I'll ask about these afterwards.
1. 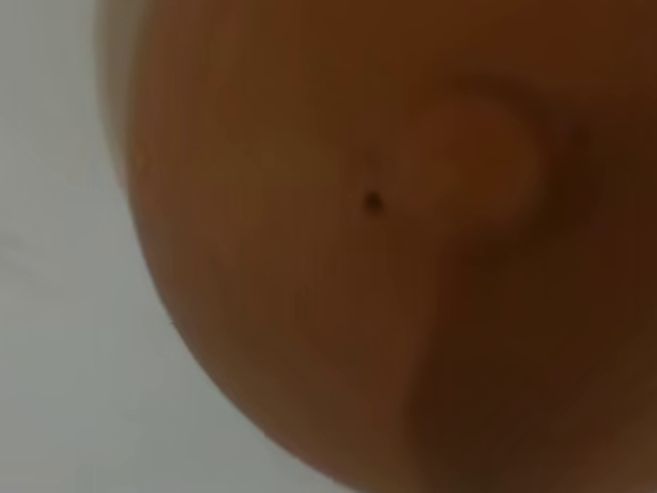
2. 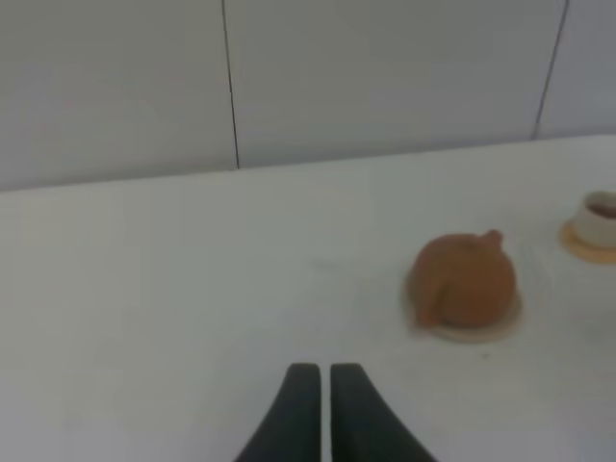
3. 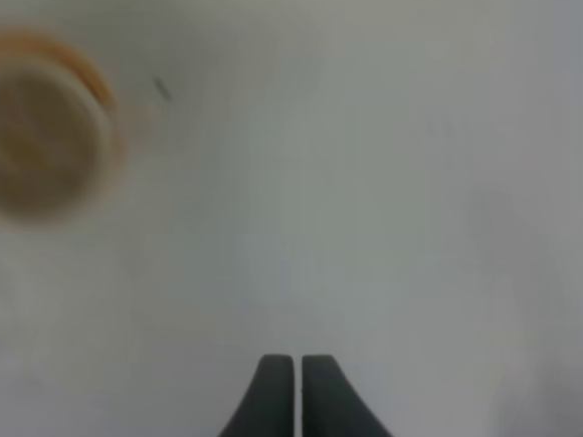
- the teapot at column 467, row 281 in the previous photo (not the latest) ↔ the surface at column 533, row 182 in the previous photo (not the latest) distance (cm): 25.6
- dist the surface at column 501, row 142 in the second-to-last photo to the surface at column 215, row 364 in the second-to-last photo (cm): 51.6
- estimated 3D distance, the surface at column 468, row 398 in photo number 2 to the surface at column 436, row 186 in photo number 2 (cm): 29.2
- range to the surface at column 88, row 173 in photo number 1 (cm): 19.8
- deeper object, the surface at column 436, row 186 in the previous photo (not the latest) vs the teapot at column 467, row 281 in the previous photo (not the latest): surface at column 436, row 186 in the previous photo (not the latest)
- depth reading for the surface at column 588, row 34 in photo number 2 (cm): 72.0
